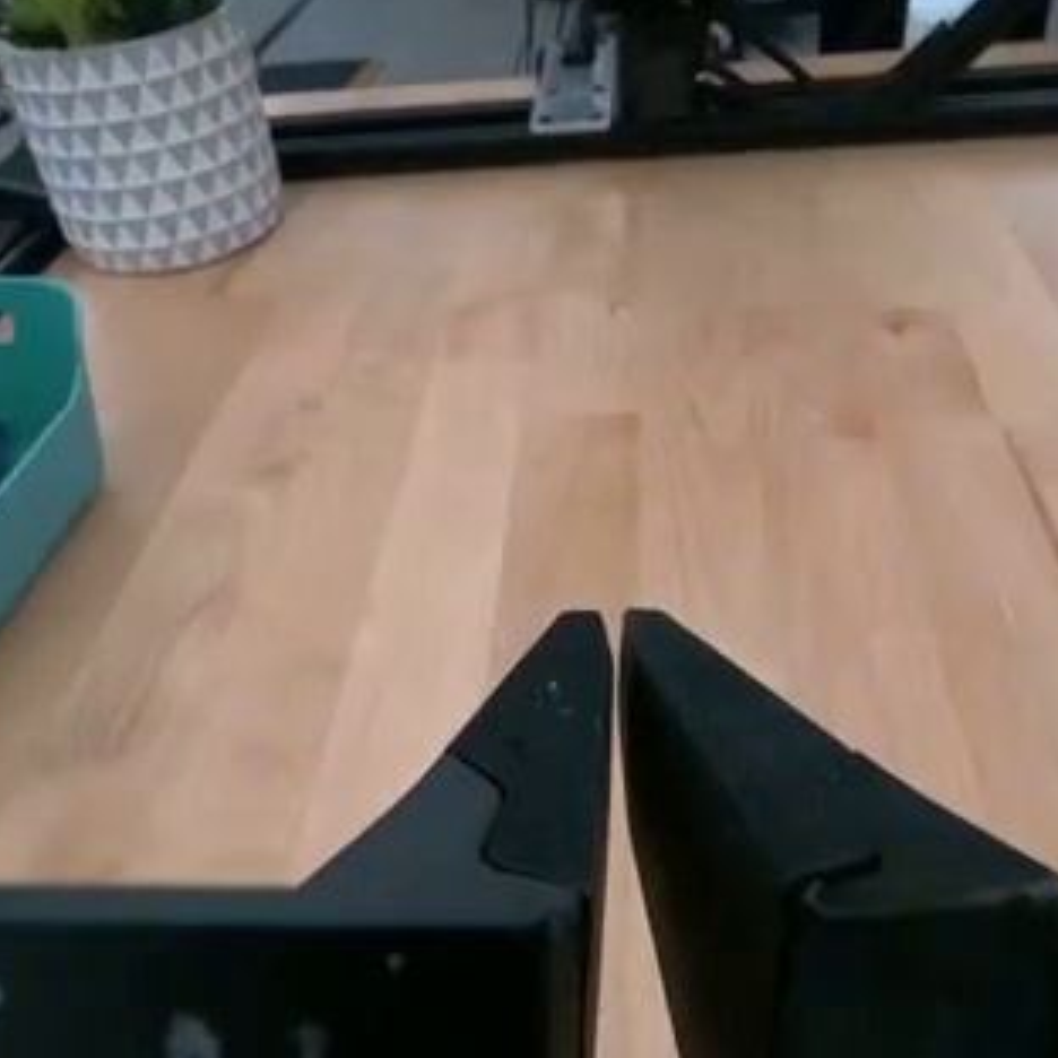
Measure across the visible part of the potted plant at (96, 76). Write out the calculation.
True size ≈ 12.1 cm
Edge pixels: (16, 106), (235, 25)
Size in pixels = √((235 − 16)² + (106 − 25)²) = 233 px
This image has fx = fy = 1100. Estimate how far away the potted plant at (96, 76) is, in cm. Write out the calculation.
Depth = focal length × true size ÷ size in pixels = 1100 × 12.1 ÷ 233 = 57.1 cm
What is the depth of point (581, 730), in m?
0.078
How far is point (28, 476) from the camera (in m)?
0.384
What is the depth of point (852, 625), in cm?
34.6
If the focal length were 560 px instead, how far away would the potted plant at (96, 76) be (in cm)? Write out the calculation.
Depth = focal length × true size ÷ size in pixels = 560 × 12.1 ÷ 233 = 29.1 cm
